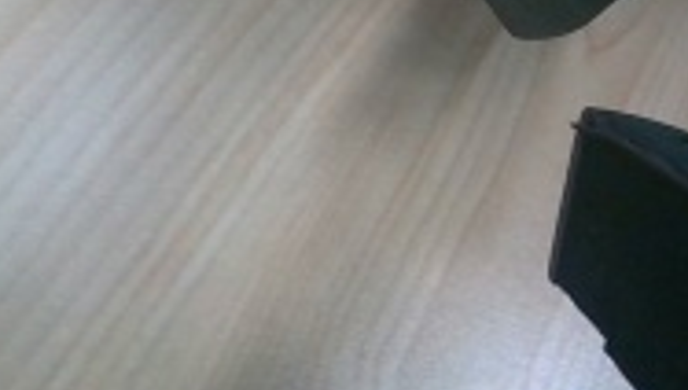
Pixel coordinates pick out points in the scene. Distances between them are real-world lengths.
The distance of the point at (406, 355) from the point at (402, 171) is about 42 millimeters.
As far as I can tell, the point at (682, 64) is 224 millimeters from the camera.
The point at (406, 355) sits 160 millimeters from the camera.
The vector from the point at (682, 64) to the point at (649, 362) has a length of 158 millimeters.
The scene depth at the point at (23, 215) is 151 millimeters.
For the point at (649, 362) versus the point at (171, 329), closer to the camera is the point at (649, 362).
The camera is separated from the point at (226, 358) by 149 millimeters.
